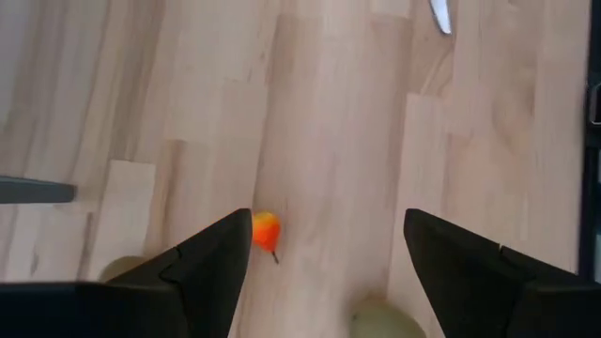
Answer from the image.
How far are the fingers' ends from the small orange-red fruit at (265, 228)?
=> That's about 16 centimetres.
